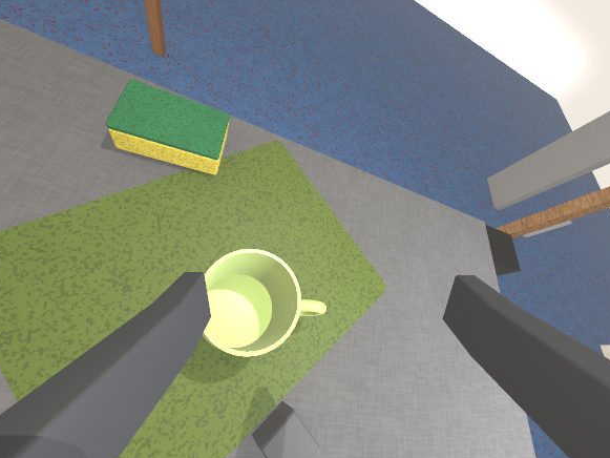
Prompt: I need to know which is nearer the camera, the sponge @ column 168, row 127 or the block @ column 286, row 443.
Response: the block

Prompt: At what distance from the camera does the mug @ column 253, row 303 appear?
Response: about 251mm

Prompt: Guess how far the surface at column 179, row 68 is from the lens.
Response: about 1424mm

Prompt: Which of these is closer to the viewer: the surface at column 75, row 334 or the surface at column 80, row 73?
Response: the surface at column 75, row 334

